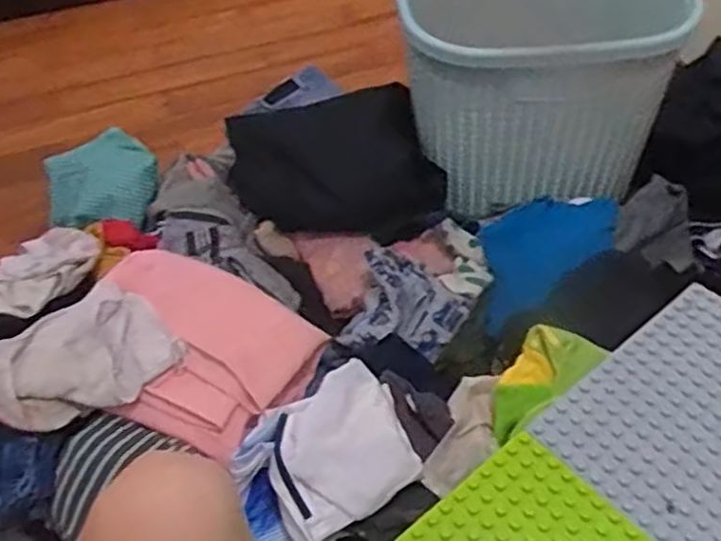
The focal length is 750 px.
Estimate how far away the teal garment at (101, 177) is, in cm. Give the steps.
Opposite edges: (44, 171), (159, 171)
True size: about 19.5 cm
Apparent size = 159 - 44 = 115 px
Distance = focal length * true size / apparent size = 750 * 19.5 / 115 = 127.2 cm
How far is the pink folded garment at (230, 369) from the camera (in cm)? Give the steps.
Opposite edges: (103, 277), (314, 372)
True size: about 28.3 cm
Apparent size = sqrt((314 - 103)^2 + (372 - 277)^2) = 231 px
Distance = focal length * true size / apparent size = 750 * 28.3 / 231 = 91.9 cm
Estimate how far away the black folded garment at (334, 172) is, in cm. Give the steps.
Opposite edges: (228, 174), (446, 174)
True size: about 34.1 cm
Apparent size = 446 - 228 = 218 px
Distance = focal length * true size / apparent size = 750 * 34.1 / 218 = 117.3 cm
